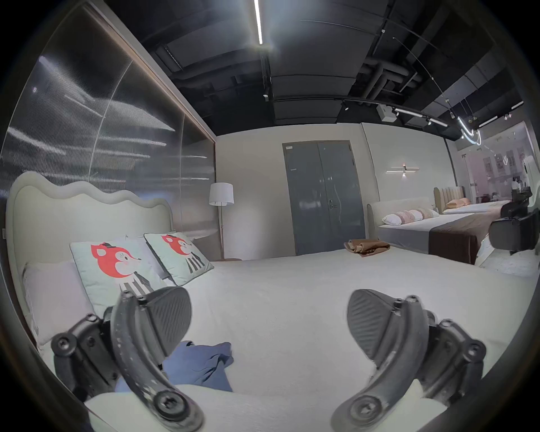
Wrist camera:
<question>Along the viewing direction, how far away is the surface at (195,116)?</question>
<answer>Estimated at 2.116m.</answer>
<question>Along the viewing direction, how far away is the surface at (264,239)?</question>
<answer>Estimated at 2.926m.</answer>
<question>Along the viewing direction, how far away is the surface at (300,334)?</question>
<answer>Estimated at 0.346m.</answer>
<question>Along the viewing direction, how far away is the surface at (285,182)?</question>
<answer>Estimated at 2.957m.</answer>
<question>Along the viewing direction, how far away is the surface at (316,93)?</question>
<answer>Estimated at 2.077m.</answer>
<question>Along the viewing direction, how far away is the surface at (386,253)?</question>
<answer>Estimated at 0.885m.</answer>
